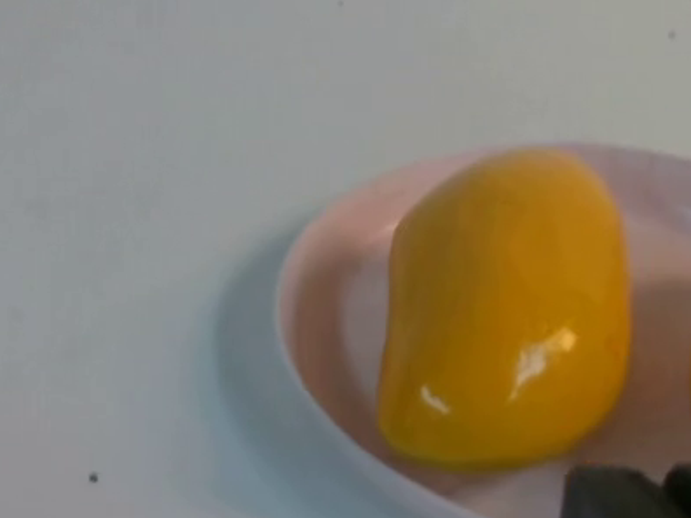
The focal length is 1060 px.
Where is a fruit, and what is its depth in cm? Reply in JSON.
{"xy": [508, 337], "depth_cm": 24.9}
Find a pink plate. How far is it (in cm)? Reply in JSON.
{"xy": [690, 211], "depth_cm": 36.2}
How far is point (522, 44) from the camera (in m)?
0.48
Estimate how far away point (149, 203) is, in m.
0.39
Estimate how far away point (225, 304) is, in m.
0.34
